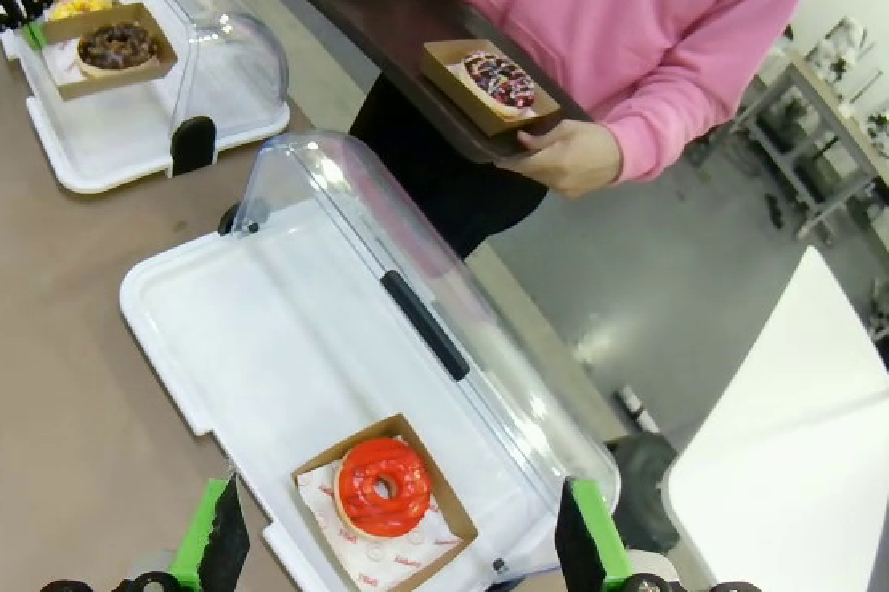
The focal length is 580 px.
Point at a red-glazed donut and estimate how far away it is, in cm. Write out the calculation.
Position in the image: (385, 462)
Edge pixels: (382, 438), (382, 536)
Size in the image = 536 - 438 = 98 px
Physical size ≈ 9.1 cm
Distance from the camera = focal length · physical size / size in the image = 580 · 9.1 / 98 = 53.9 cm
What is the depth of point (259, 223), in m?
0.583
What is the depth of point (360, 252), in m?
0.436
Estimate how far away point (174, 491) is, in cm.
47.7
